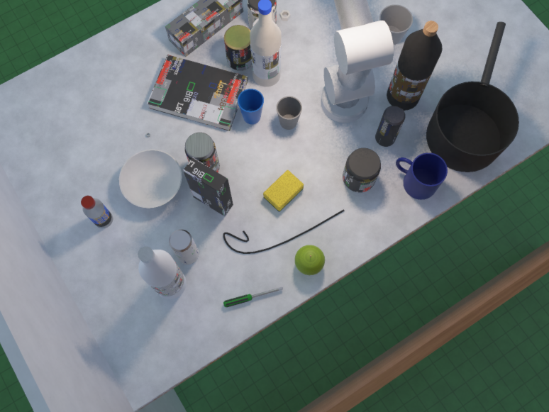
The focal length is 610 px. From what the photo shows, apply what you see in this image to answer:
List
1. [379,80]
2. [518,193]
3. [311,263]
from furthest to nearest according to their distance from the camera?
[518,193] → [379,80] → [311,263]

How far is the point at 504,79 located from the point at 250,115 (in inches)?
27.52

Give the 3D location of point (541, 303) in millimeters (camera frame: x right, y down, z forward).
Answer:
(1000, 367, 2282)

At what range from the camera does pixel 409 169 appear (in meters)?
1.48

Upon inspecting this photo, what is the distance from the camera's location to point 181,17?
1.62 m

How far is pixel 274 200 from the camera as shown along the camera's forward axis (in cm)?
149.9

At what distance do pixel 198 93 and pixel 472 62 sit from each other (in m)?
0.75

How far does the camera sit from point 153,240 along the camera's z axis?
4.922 ft

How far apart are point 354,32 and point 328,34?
419 mm

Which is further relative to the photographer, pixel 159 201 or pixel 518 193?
pixel 518 193

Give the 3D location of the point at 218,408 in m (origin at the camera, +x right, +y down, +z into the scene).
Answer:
(-0.199, 0.723, 2.165)

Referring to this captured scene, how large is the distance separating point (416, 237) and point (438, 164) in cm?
91.3

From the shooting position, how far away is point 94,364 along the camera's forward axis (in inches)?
50.42

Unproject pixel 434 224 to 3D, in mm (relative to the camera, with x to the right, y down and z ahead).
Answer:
(625, 72, 2379)

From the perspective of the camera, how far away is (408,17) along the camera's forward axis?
64.01 inches

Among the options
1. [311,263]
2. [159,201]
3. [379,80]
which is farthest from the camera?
[379,80]

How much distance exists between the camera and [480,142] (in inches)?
62.14

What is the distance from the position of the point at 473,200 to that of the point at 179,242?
4.770ft

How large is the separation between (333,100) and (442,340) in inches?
25.86

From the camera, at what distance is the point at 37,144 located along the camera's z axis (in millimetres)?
1582

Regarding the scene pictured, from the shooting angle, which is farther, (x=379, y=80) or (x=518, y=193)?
(x=518, y=193)

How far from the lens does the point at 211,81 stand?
161.0 cm
